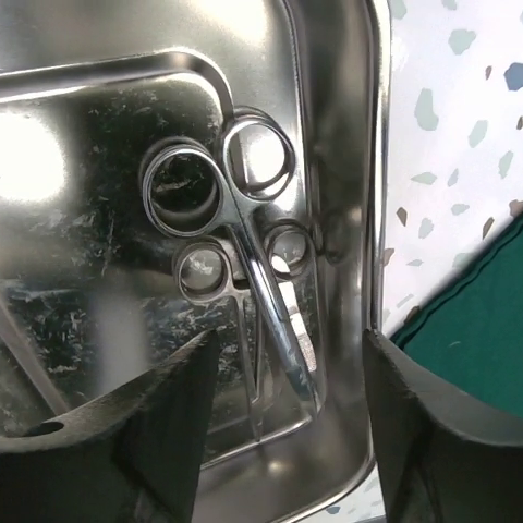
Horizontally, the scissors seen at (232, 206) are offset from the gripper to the left.
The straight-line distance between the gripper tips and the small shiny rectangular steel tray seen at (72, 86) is 3.9 in.
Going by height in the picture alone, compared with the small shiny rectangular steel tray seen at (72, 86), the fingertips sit lower.
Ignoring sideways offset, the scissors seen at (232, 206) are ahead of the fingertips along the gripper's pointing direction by 1.5 in.
